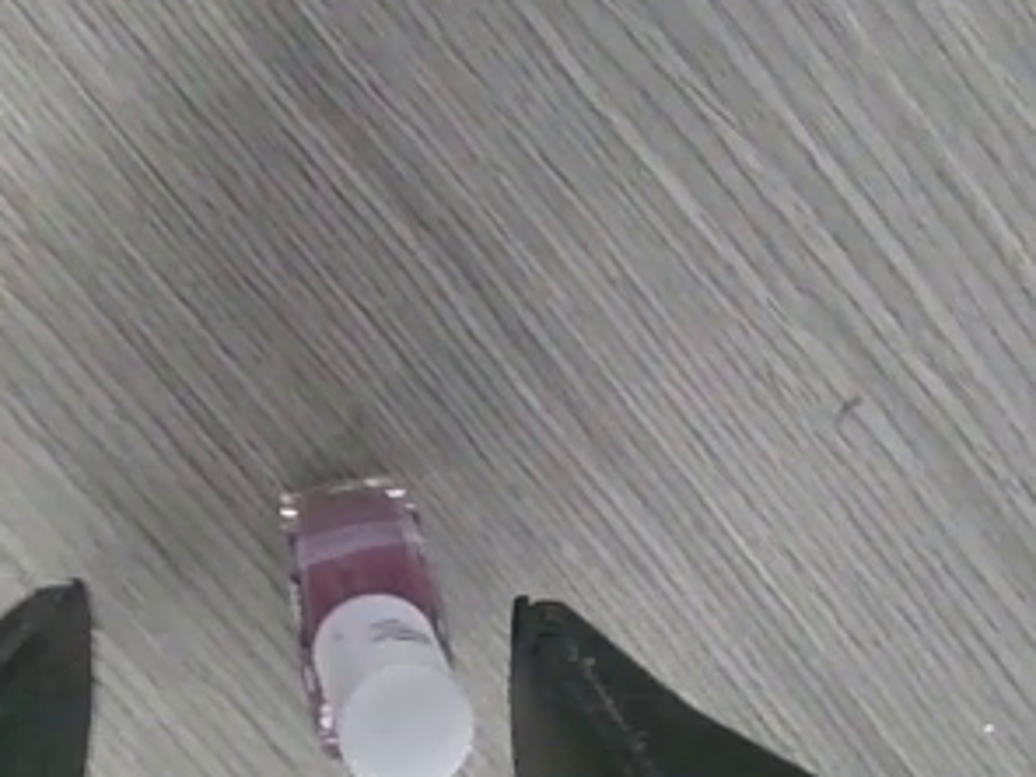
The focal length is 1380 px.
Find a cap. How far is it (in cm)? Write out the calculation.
Position in the image: (404, 726)
Edges: (337, 729), (474, 729)
Size in the image = 474 − 337 = 137 px
Actual size ≈ 1.5 cm
Distance from the camera = focal length × actual size / size in the image = 1380 × 1.5 / 137 = 15.1 cm
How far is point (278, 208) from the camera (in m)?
0.21
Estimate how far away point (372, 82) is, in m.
0.20
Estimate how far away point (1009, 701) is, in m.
0.23
